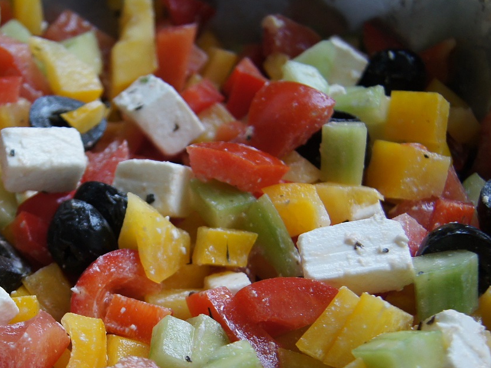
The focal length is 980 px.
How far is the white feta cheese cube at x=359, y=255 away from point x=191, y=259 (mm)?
43 mm
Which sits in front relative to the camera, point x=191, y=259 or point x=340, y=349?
point x=340, y=349
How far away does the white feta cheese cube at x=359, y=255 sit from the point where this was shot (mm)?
230 mm
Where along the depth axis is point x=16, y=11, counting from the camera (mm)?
312 mm
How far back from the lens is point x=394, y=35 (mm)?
297 mm
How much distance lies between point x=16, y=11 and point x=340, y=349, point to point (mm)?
163 mm
